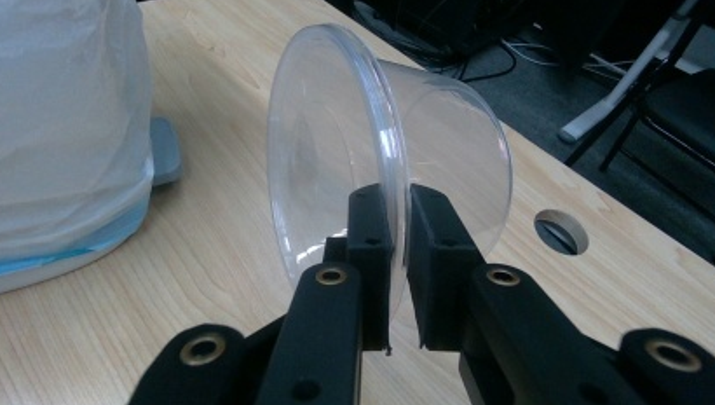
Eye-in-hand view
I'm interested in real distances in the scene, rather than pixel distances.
The segment joining the point at x=677, y=224 and the point at x=159, y=48 has a length of 147.5 cm.
From the lens, the point at x=677, y=224 is about 119.1 cm away.
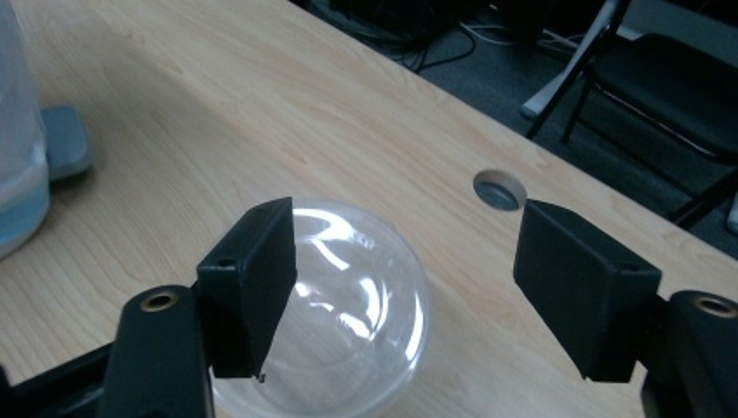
The segment joining the point at x=169, y=32 and the point at x=679, y=168 has a length of 159.7 cm.
From the lens, the point at x=679, y=168 is about 131.8 cm away.
